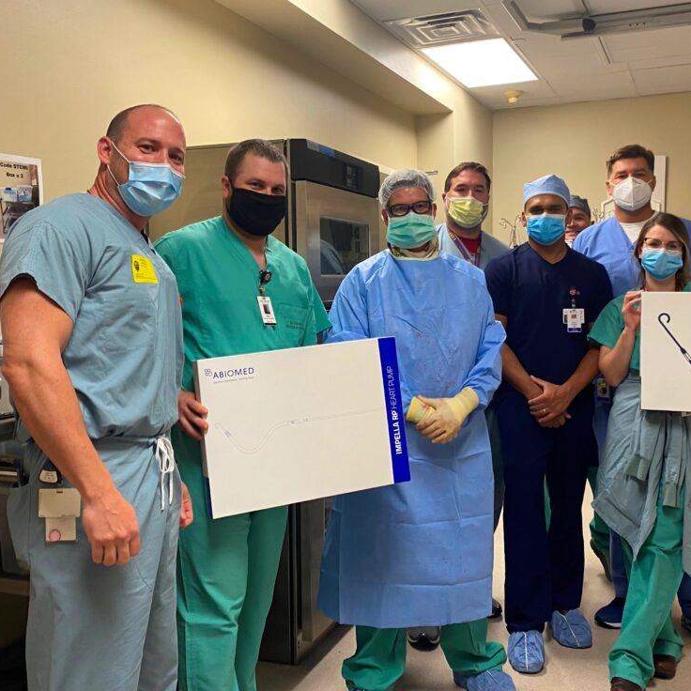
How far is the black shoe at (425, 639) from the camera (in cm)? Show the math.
Edges: (407, 639), (439, 639)
Actual size parallel to the image plane: about 11.7 cm
Size in the image = 439 - 407 = 32 px
Focal length: about 690 px
Distance = focal length * actual size / size in the image = 690 * 11.7 / 32 = 252.3 cm
